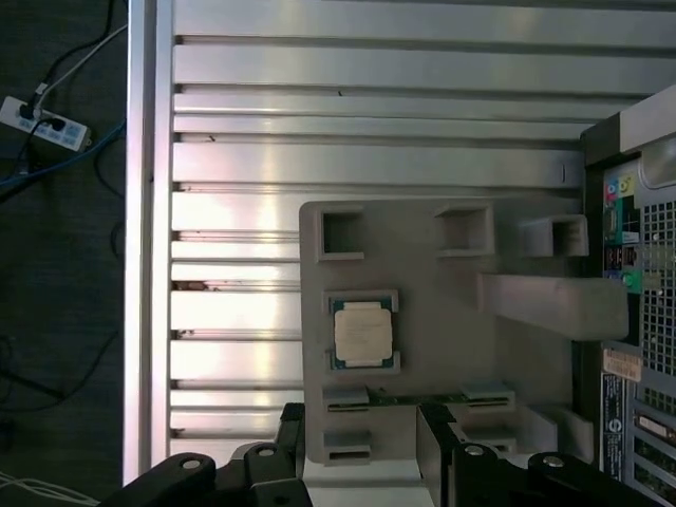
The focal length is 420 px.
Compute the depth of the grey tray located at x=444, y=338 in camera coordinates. I'd say 33.3 cm.
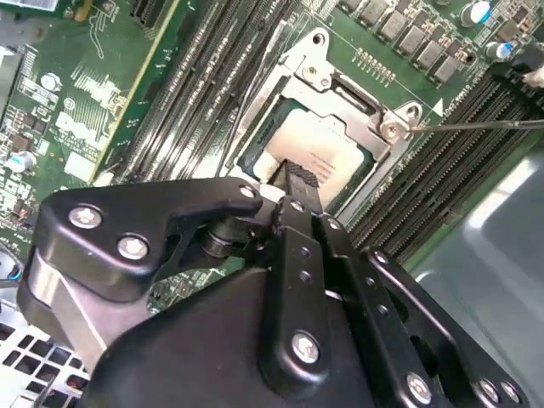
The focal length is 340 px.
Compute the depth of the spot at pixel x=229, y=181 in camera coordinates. I'd say 11.6 cm.
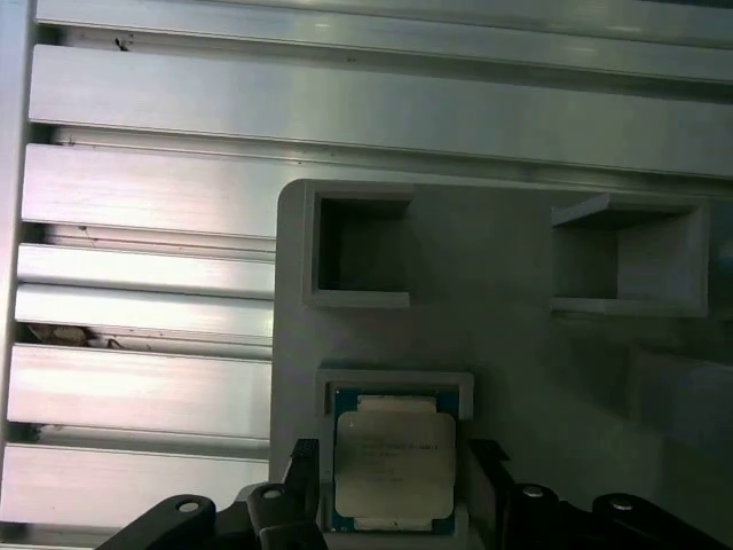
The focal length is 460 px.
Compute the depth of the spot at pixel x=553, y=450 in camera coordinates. I'd say 17.8 cm.
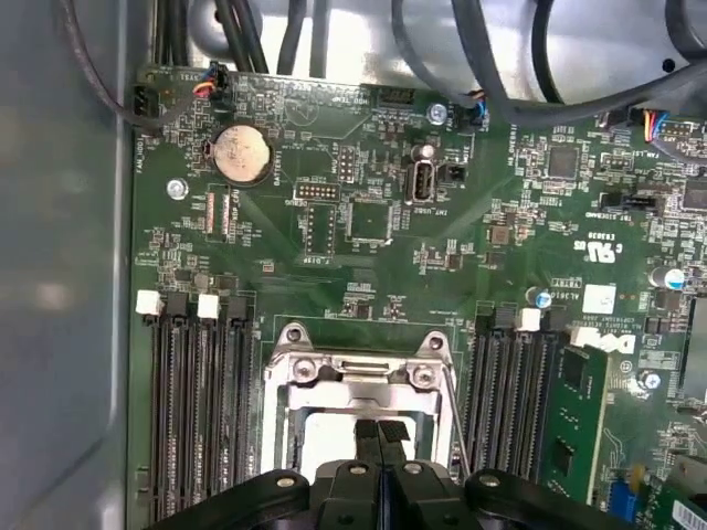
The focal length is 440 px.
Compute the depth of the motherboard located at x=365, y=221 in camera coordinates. I'd say 16.9 cm.
